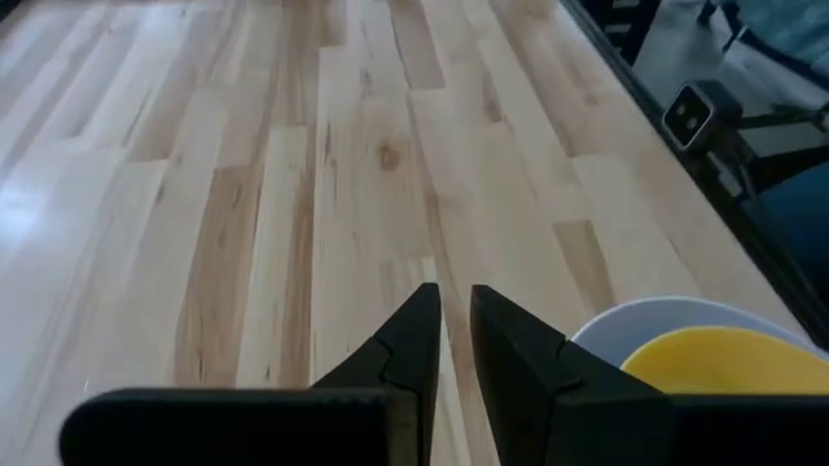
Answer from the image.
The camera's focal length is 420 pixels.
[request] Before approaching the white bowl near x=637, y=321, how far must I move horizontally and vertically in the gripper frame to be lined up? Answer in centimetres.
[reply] Right 10.7 cm / down 6.2 cm.
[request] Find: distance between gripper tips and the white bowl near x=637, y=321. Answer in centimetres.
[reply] Roughly 15.7 cm.
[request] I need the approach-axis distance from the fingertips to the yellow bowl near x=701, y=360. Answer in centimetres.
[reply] Roughly 6.3 cm.
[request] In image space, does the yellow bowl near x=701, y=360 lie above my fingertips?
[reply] No.
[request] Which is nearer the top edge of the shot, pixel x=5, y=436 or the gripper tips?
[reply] The gripper tips.
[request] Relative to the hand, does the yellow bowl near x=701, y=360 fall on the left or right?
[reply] Right.
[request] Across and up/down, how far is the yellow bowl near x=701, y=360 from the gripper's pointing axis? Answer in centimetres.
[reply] Right 11.9 cm / down 6.2 cm.
